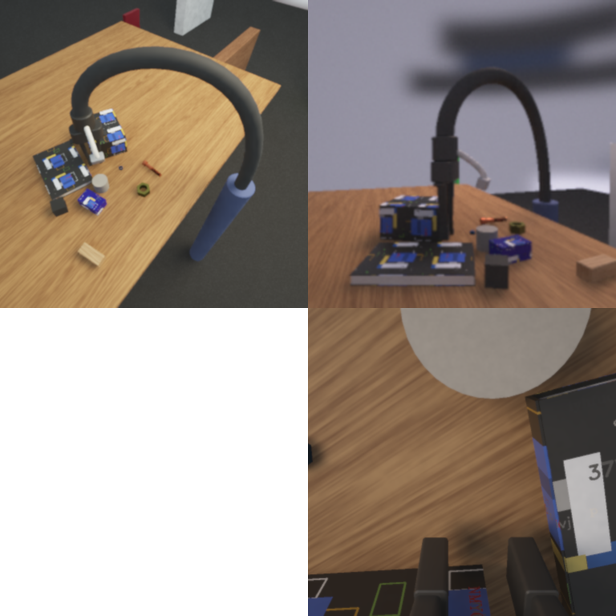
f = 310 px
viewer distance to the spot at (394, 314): 11.3 centimetres
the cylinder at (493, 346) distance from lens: 7.9 centimetres
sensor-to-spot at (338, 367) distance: 11.8 centimetres
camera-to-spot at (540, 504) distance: 13.9 centimetres
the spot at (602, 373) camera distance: 12.3 centimetres
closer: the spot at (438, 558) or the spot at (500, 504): The spot at (438, 558)
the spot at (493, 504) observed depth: 13.8 centimetres
